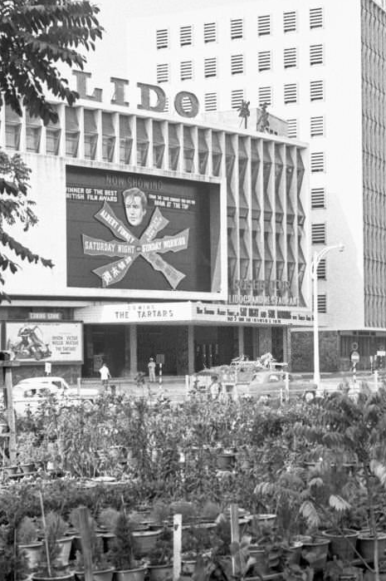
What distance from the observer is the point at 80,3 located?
26.1 ft

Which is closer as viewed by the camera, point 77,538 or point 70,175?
point 77,538

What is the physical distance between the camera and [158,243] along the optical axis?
241ft

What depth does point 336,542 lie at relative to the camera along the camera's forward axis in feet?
30.7

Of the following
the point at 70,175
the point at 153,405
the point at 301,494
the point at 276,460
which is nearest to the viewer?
the point at 301,494

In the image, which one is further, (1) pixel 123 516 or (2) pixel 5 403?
(2) pixel 5 403

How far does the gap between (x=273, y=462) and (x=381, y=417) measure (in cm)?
457

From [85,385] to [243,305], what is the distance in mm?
18902

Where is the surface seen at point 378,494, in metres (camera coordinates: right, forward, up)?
(1.85, 11.08, -2.03)

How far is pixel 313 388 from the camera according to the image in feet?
143

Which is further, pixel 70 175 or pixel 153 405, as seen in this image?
pixel 70 175

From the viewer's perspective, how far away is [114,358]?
237 feet

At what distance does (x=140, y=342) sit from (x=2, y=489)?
60.7 metres

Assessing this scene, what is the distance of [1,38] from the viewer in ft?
25.4

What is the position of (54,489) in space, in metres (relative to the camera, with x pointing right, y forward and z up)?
(-1.45, 11.67, -2.09)

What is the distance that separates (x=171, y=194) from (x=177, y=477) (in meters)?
62.7

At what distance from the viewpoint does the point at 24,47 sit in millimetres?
7671

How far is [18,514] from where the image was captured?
942 centimetres

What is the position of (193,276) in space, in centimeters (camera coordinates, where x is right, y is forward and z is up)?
(0, 7564, 95)

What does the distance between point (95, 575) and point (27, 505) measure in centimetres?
272

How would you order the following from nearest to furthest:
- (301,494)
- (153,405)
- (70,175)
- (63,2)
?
1. (63,2)
2. (301,494)
3. (153,405)
4. (70,175)

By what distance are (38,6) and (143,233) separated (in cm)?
6484

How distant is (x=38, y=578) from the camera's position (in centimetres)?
761
